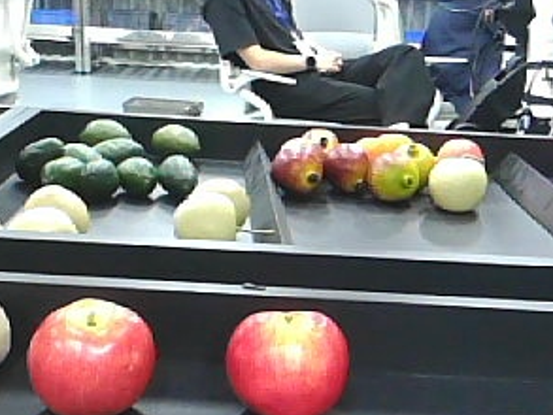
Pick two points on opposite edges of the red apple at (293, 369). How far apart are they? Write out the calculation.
Actual size ~ 9.5 cm
Endpoints: (227, 369), (348, 369)
Size in the image = 348 - 227 = 121 px
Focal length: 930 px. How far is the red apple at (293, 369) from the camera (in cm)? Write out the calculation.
Distance = focal length * actual size / size in the image = 930 * 9.5 / 121 = 73.0 cm
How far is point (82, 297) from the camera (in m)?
0.830
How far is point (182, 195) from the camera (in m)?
1.351
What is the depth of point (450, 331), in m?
0.838
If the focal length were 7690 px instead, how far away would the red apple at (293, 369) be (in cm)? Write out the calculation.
Distance = focal length * actual size / size in the image = 7690 * 9.5 / 121 = 603.8 cm
